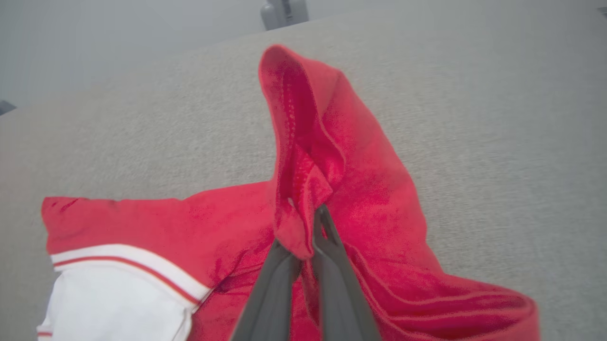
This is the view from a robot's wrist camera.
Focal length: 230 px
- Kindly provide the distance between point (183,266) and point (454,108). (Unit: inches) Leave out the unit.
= 9.8
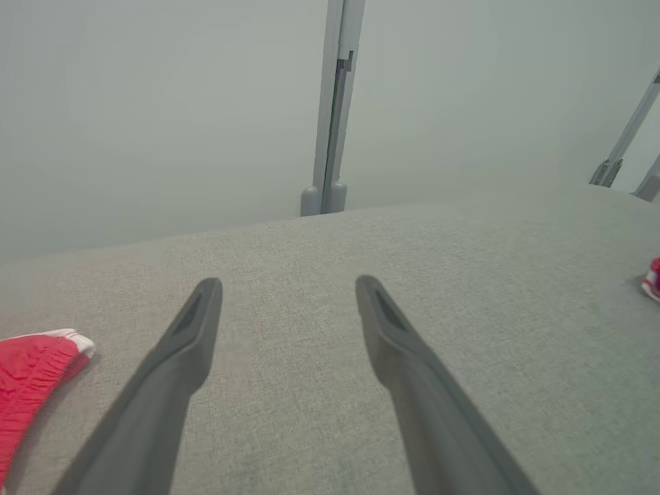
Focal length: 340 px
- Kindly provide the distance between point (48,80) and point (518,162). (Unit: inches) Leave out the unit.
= 43.2
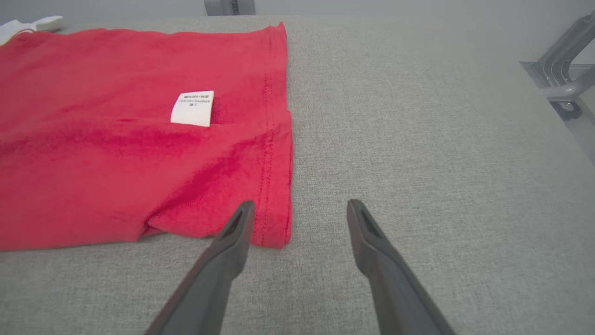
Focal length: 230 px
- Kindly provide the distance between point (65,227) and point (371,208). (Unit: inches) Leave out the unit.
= 7.3
